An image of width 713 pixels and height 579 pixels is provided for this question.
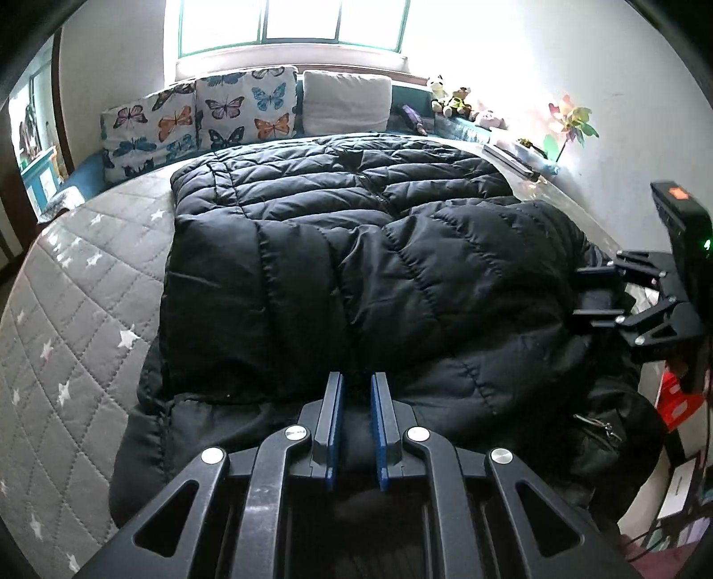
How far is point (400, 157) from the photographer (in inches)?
13.52

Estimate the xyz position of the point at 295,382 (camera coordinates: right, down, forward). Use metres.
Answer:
(-0.031, 0.038, 0.134)

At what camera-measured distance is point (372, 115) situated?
1550 mm

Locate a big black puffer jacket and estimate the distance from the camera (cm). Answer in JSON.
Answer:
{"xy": [339, 250], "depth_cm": 15.9}

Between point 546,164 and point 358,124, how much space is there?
123.5cm

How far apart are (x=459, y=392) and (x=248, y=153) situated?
1.240 feet

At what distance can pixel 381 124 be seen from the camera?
1.62m

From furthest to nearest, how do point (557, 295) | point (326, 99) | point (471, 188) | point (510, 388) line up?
1. point (326, 99)
2. point (471, 188)
3. point (557, 295)
4. point (510, 388)

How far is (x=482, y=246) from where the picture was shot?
0.15m

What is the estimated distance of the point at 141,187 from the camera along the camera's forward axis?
1.074 ft

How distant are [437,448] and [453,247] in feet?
0.40

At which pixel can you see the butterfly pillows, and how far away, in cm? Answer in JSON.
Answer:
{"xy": [201, 116], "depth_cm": 114.1}

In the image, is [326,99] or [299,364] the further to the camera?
[326,99]

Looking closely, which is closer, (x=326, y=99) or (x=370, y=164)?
(x=370, y=164)

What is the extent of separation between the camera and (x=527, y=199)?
0.44 m

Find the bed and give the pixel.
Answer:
(80, 303)

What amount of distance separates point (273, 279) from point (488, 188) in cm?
32.6

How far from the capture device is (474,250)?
0.15m

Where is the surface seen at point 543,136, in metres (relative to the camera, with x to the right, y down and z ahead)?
(1.241, -1.136, 1.212)

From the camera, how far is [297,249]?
0.484 feet
